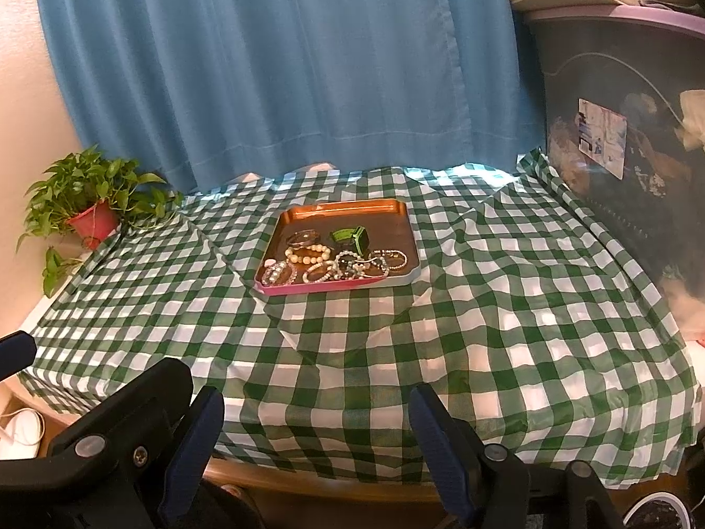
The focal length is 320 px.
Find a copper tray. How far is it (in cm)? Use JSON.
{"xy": [386, 223], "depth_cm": 57.2}
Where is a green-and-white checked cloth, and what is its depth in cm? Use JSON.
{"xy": [543, 337], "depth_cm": 32.1}
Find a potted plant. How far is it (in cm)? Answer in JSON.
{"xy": [89, 194], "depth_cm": 66.4}
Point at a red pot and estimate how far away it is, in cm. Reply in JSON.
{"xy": [95, 223], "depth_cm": 68.1}
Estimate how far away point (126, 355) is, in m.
0.436
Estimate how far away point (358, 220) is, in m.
0.593
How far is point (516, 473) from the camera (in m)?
0.066
